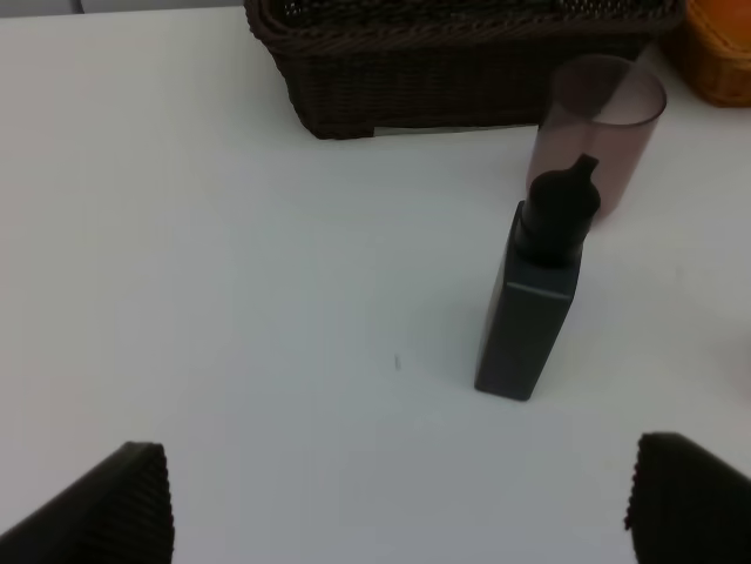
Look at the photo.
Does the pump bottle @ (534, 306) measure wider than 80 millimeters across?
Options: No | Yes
No

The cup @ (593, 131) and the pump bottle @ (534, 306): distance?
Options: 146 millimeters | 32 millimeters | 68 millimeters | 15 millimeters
146 millimeters

